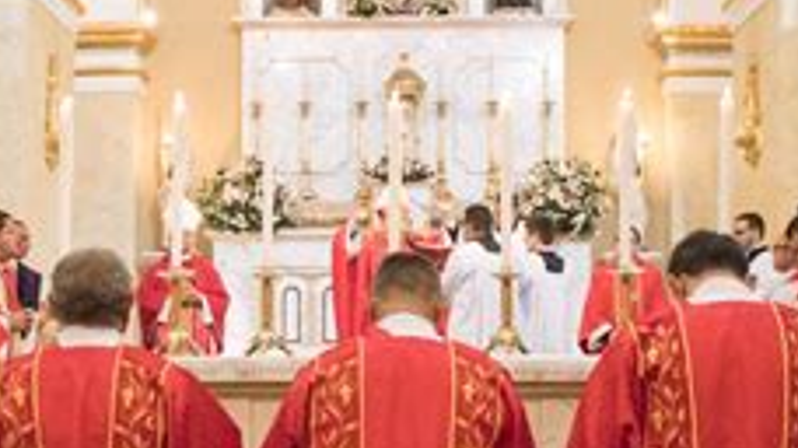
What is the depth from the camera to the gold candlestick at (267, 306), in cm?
613.7
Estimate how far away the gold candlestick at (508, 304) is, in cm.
599.6
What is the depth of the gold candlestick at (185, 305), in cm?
598.4
